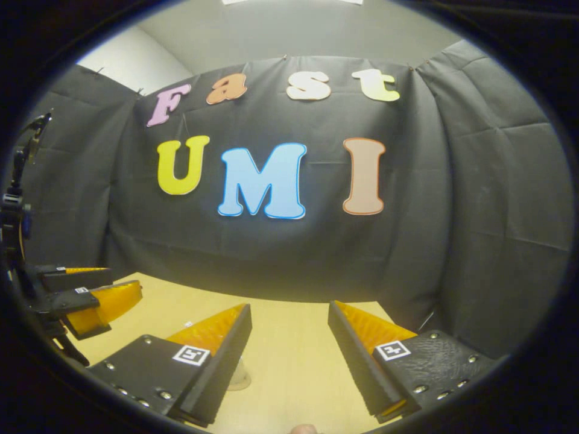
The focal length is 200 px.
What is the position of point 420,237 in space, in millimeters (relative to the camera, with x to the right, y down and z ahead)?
(454, 76, 562)

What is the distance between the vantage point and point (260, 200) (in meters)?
0.692

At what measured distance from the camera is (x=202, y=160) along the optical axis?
0.750 metres

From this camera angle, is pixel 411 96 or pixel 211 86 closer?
pixel 411 96

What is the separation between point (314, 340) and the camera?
1.401ft

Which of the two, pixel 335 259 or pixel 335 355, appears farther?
pixel 335 259

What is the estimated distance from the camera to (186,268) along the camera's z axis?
76.7 cm

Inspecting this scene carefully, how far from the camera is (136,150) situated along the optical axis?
794 mm

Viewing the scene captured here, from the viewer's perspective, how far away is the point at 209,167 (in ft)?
2.441

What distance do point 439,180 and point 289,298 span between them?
76.5 cm

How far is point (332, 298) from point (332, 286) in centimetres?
5.9

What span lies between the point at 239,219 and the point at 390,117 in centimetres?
76.0

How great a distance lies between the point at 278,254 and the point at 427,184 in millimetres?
622

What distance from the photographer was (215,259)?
74.1cm

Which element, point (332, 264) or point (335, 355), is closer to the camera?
point (335, 355)

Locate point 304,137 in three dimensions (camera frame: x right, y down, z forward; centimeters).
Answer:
(5.7, -33.5, 66.2)

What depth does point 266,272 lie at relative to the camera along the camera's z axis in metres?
0.697
